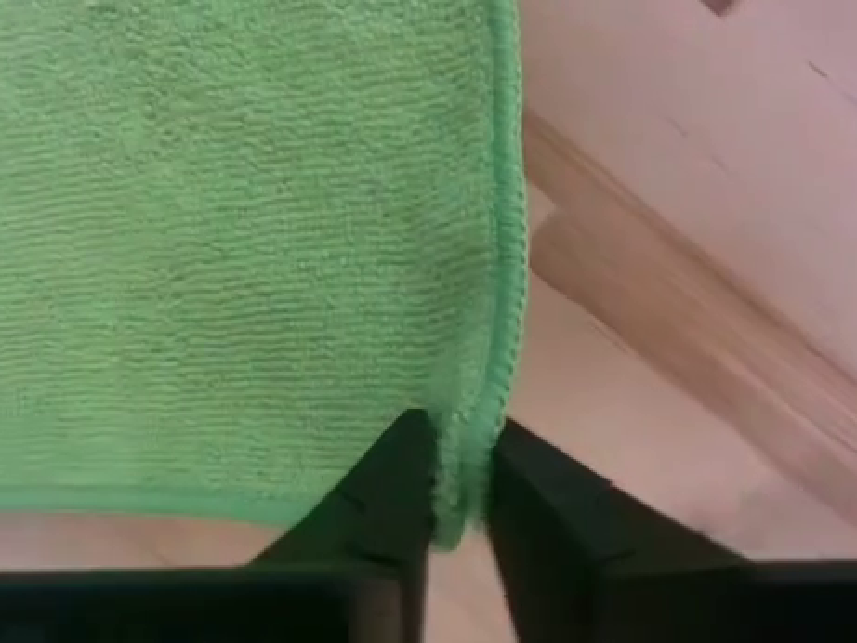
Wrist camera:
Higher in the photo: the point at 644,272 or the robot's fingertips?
The point at 644,272
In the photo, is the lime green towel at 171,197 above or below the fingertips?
Above
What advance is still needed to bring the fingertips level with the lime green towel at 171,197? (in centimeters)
About 3.7 cm
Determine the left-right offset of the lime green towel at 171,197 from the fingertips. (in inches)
Left by 2.5 in
